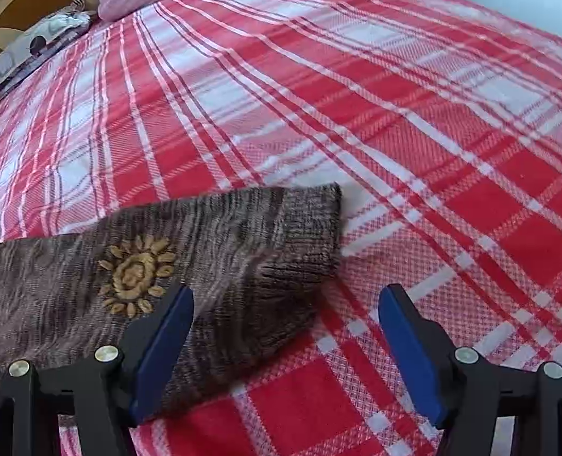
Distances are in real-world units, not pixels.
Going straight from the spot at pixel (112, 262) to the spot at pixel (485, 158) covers 233 mm.
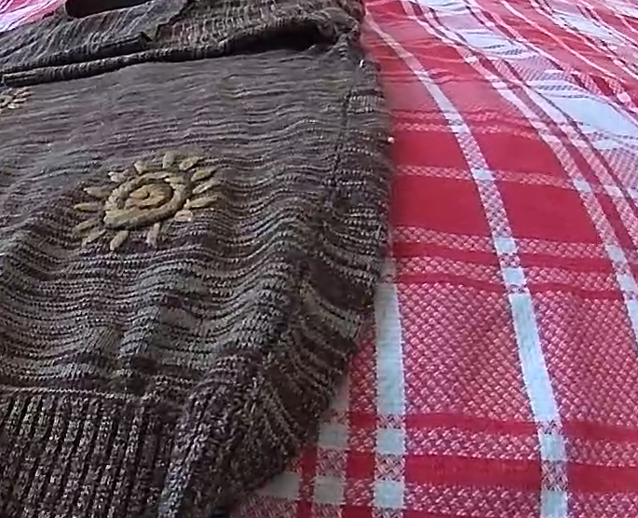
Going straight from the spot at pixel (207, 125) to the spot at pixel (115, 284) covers 101 mm.
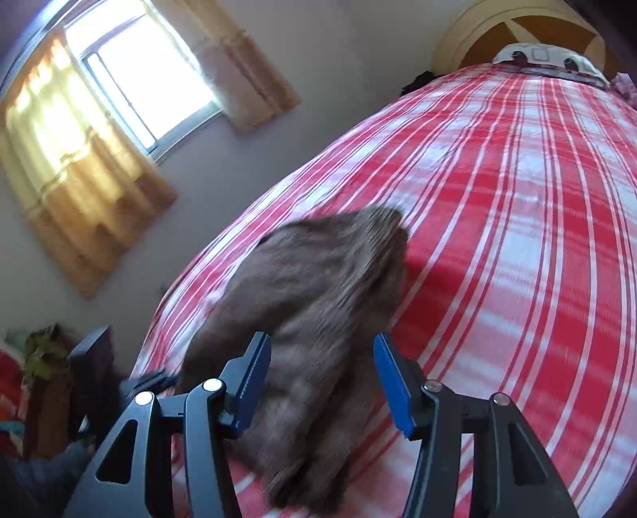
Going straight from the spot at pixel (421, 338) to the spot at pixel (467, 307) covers 44 mm.
